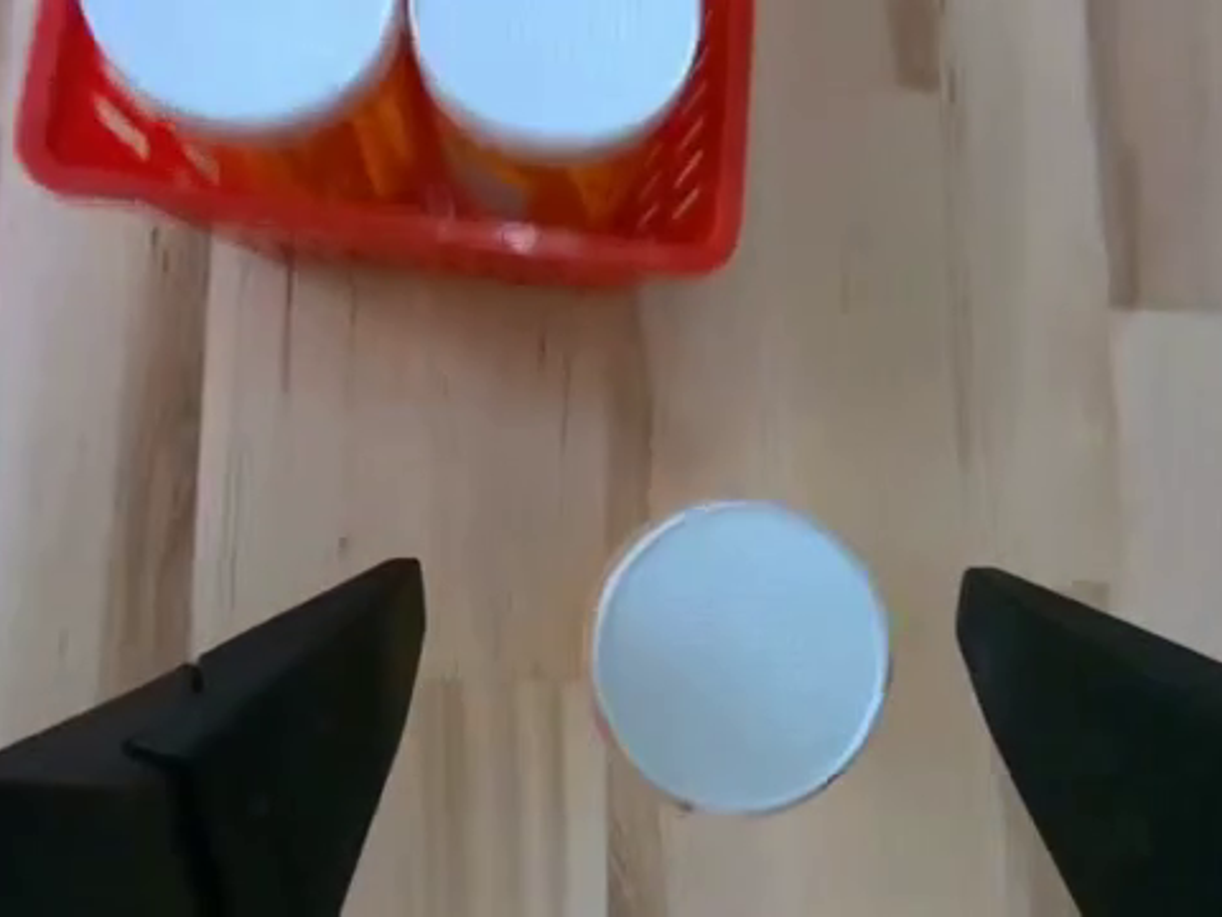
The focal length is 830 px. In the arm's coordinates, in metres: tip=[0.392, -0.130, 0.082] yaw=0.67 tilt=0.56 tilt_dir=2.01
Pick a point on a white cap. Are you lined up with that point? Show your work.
White cap: at (739, 655)
Spot straight below the gripper: (686, 612)
Offset right in the image ≈ 0.008 m
Offset up in the image ≈ -0.008 m
Image right, in the arm's axes = (cos(yaw), sin(yaw)) = (cos(0.67), sin(0.67)) = (0.784, 0.621)
Image up, in the arm's axes = (-sin(yaw), cos(yaw)) = (-0.621, 0.784)
Move = offset right × image right + offset up × image up = 0.008 × (0.784, 0.621) + (-0.008) × (-0.621, 0.784) = (0.011, -0.001) m
Goal = tip + move = (0.392, -0.130) + (0.011, -0.001) = (0.403, -0.131) m
Length of the move = √(0.011² + (-0.001)²) = 0.011 m
Lined up (within 0.02 m)? 0.011 < 0.02, so yes
